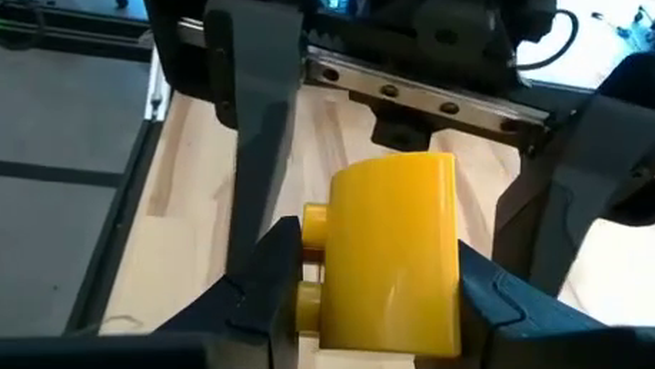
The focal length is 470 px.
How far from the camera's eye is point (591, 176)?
0.126 m

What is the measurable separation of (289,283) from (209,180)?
1.159 ft

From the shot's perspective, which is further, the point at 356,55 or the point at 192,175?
the point at 192,175

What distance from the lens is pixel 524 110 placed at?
0.487ft

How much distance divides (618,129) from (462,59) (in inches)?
1.81

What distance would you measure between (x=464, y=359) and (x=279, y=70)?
0.087 m

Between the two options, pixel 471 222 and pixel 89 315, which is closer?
pixel 89 315

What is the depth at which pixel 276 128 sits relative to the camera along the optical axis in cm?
12.4

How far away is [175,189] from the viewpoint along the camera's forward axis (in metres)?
0.398

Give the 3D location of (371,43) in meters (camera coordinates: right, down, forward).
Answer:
(0.014, -0.045, 0.146)

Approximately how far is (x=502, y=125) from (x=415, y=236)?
93 millimetres

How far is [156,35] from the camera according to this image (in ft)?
0.494

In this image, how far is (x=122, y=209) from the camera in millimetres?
370

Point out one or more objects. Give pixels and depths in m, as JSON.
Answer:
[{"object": "yellow block", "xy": [389, 255], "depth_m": 0.073}]

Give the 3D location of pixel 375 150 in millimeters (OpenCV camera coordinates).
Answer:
(51, -37, 502)

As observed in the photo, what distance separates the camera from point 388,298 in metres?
0.072

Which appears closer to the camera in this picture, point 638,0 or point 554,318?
point 554,318

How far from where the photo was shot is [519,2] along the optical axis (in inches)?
5.42
